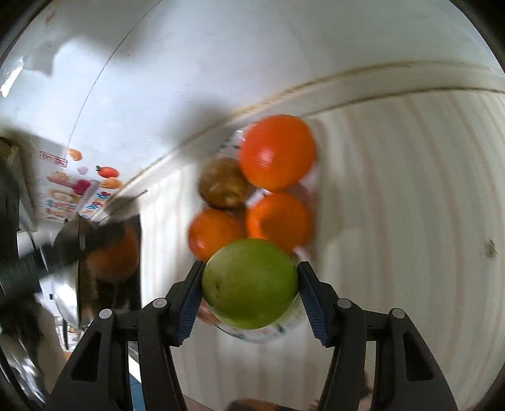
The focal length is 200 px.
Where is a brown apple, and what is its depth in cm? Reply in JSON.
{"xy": [222, 183], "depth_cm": 21.0}
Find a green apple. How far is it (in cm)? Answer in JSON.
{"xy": [249, 283], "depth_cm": 8.2}
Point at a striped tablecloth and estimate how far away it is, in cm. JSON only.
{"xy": [394, 189], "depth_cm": 16.6}
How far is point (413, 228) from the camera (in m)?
0.148
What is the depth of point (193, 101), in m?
0.222
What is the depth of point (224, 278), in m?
0.085
